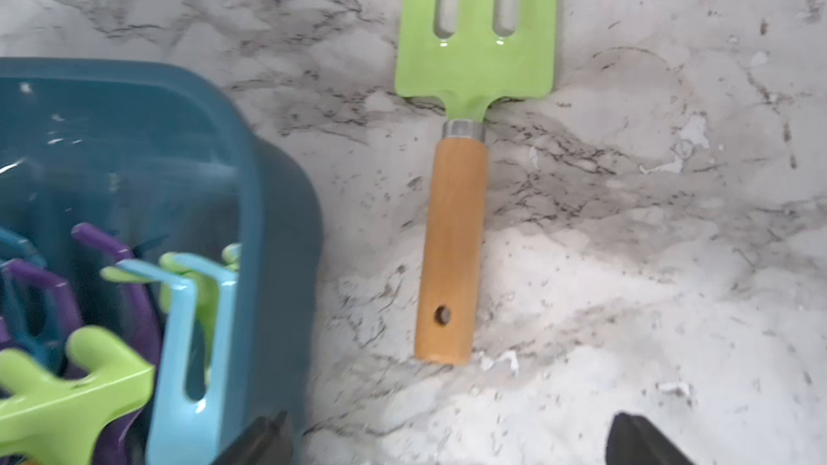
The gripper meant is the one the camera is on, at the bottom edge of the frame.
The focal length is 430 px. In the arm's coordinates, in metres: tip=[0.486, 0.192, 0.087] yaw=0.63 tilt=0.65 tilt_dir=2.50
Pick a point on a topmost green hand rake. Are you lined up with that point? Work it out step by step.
Topmost green hand rake: pixel (470, 68)
Going straight down, the gripper lands at: (484, 366)
Error right in the image ~ -0.003 m
Error up in the image ~ 0.118 m
Image right, in the arm's axes = (cos(yaw), sin(yaw)) = (cos(0.63), sin(0.63)) = (0.808, 0.589)
Image up, in the arm's axes = (-sin(yaw), cos(yaw)) = (-0.589, 0.808)
Move = error right * image right + error up * image up = -0.003 * (0.808, 0.589) + 0.118 * (-0.589, 0.808) = (-0.072, 0.094) m
New position = tip + move = (0.486, 0.192) + (-0.072, 0.094) = (0.414, 0.286) m
Distance to move = sqrt((-0.072)**2 + 0.094**2) = 0.118 m
Lined up (within 0.02 m)? 0.118 >= 0.02, so no
